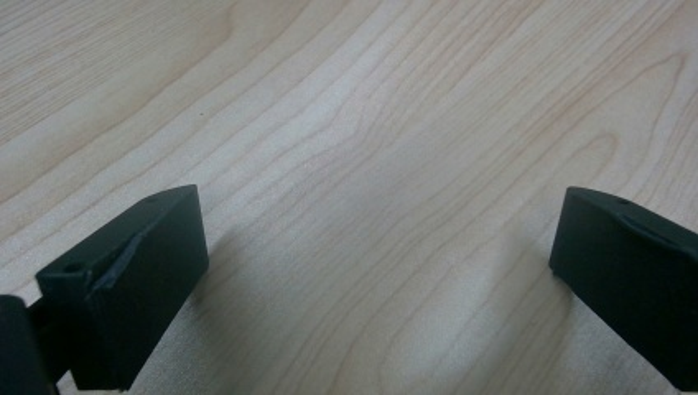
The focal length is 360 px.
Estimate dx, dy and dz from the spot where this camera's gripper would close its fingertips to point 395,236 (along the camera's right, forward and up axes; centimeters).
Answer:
(0.6, 0.9, -1.1)

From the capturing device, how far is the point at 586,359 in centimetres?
10.7

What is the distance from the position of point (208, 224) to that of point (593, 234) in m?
0.111

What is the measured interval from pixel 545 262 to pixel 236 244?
0.103 metres

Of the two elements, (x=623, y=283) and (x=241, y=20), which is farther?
(x=241, y=20)

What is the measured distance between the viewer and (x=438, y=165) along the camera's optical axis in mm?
130

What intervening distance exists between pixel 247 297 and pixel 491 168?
95mm

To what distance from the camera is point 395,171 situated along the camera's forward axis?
129 millimetres

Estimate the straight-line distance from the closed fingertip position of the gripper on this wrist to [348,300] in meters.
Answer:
0.032

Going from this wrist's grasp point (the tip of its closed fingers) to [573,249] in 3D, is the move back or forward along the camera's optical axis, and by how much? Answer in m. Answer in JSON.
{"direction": "back", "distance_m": 0.024}

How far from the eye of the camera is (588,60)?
0.148 meters

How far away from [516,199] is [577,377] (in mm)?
57

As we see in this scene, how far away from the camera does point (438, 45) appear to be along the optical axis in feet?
0.488

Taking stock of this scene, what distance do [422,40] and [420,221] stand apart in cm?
7.9

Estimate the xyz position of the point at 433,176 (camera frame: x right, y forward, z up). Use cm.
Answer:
(3.0, 12.8, 0.7)

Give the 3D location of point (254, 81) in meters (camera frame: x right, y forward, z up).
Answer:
(-0.038, 0.141, 0.046)

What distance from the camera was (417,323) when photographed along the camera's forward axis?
0.111 metres

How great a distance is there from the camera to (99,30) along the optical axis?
149mm

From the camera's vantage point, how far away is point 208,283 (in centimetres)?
11.4

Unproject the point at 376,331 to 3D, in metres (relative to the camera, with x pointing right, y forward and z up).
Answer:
(0.008, 0.110, -0.041)

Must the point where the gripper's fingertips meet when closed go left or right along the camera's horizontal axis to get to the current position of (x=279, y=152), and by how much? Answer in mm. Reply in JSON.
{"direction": "left", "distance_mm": 35}

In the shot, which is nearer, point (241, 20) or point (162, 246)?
point (162, 246)

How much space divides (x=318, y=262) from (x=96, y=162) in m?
0.089

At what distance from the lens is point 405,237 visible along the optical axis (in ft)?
0.395

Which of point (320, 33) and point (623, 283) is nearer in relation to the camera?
point (623, 283)
